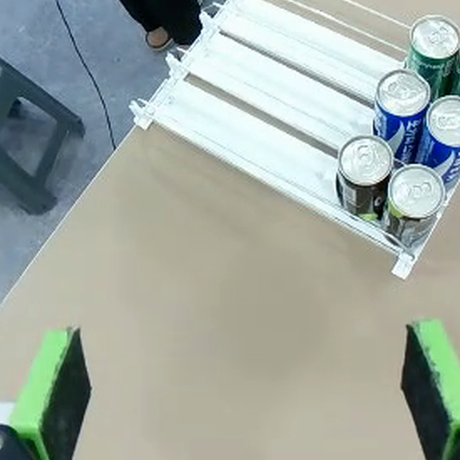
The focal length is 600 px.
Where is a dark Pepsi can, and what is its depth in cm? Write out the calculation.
Position in the image: (402, 101)
Opposite edges: (374, 108), (423, 120)
Size in pixels = sqrt((423 - 374)**2 + (120 - 108)**2) = 50 px
Actual size ~ 4.8 cm
Depth = focal length * actual size / size in pixels = 600 * 4.8 / 50 = 57.6 cm
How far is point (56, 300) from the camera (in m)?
0.677
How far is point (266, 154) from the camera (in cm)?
70.1
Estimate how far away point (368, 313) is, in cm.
61.5
